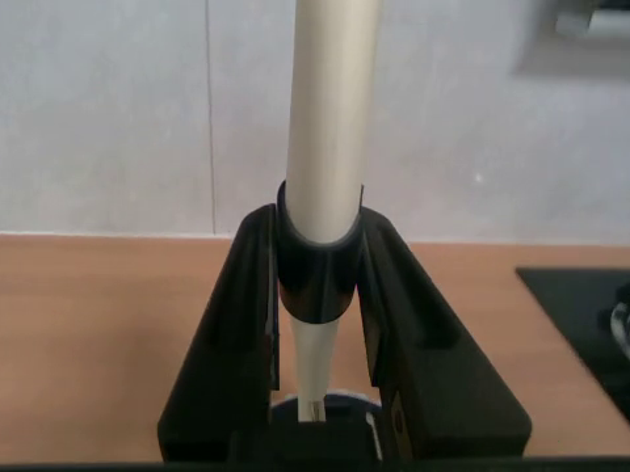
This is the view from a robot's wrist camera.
What's the range from the camera to pixel x=526, y=307?
[a] 1.966 m
[b] 1.176 m
[c] 0.704 m
Answer: [c]
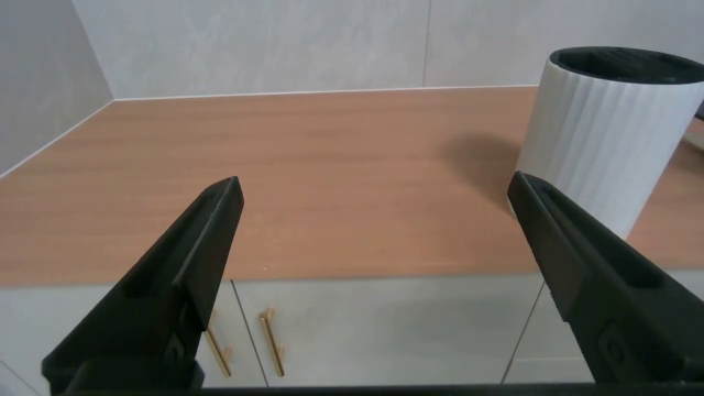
What's the range from the camera to pixel x=629, y=223?
[a] 0.098 m
[b] 0.205 m
[c] 0.430 m
Answer: [c]
